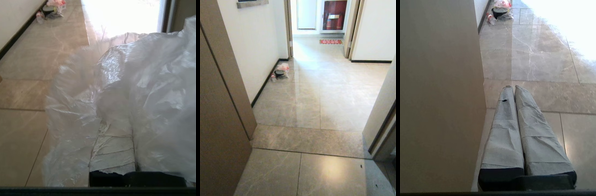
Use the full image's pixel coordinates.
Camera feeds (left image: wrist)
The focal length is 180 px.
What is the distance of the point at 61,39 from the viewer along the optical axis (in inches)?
60.37

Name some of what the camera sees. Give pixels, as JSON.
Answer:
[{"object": "bag", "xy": [181, 95]}]

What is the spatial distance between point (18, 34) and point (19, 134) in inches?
42.40

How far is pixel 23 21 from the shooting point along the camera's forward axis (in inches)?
67.30

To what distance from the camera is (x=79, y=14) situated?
1836mm

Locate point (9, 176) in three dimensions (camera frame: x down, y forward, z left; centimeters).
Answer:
(34.3, 79.2, 38.5)

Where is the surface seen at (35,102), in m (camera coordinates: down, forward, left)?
(0.028, 1.071, 0.369)

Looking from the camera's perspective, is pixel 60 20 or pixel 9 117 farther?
pixel 60 20

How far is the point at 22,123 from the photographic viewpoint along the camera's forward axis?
98.3cm

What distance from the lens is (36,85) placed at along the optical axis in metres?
1.172

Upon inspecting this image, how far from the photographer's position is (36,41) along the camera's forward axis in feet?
5.115

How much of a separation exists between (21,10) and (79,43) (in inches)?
27.48

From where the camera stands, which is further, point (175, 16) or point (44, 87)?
point (44, 87)

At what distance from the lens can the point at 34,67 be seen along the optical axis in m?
1.311

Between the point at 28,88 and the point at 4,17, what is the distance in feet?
2.398

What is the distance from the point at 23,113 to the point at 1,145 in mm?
202

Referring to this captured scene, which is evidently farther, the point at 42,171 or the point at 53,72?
the point at 53,72

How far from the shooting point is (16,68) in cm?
132.6
